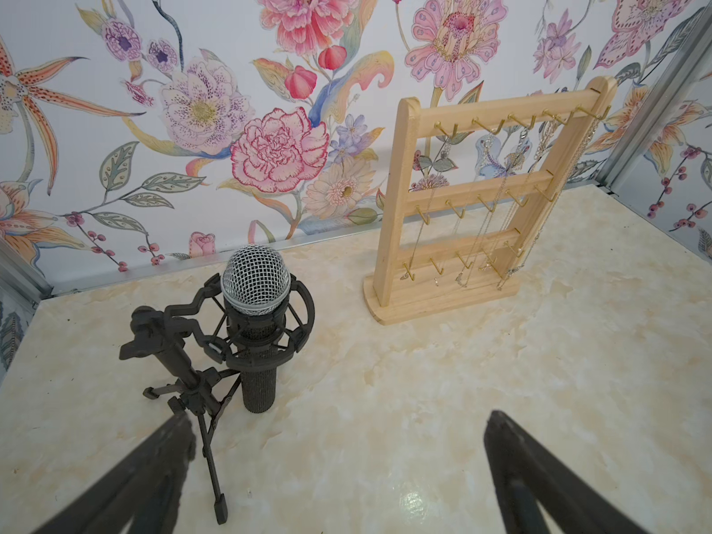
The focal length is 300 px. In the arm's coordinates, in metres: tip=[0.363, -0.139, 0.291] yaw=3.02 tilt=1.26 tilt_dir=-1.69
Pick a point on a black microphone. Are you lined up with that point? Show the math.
Black microphone: at (256, 281)
Where the gripper would land, going straight down: (340, 531)
Error right in the picture ≈ -0.061 m
Error up in the picture ≈ 0.109 m
Picture right, in the arm's axes = (cos(yaw), sin(yaw)) = (cos(3.02), sin(3.02)) = (-0.993, 0.121)
Picture up, in the arm's axes = (-sin(yaw), cos(yaw)) = (-0.121, -0.993)
Move = error right · picture right + error up · picture up = -0.061 · (-0.993, 0.121) + 0.109 · (-0.121, -0.993) = (0.047, -0.116) m
Target = tip + move = (0.363, -0.139) + (0.047, -0.116) = (0.410, -0.255) m
Length of the move = √(0.047² + (-0.116)²) = 0.125 m
Lined up (within 0.02 m)? 0.125 ≥ 0.02, so no
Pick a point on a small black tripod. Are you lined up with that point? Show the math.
Small black tripod: at (195, 393)
Where the gripper would land, going straight down: (340, 531)
Error right in the picture ≈ -0.142 m
Error up in the picture ≈ 0.089 m
Picture right, in the arm's axes = (cos(yaw), sin(yaw)) = (cos(3.02), sin(3.02)) = (-0.993, 0.121)
Picture up, in the arm's axes = (-sin(yaw), cos(yaw)) = (-0.121, -0.993)
Move = error right · picture right + error up · picture up = -0.142 · (-0.993, 0.121) + 0.089 · (-0.121, -0.993) = (0.130, -0.106) m
Target = tip + move = (0.363, -0.139) + (0.130, -0.106) = (0.493, -0.245) m
Length of the move = √(0.130² + (-0.106)²) = 0.168 m
Lined up (within 0.02 m)? 0.168 ≥ 0.02, so no
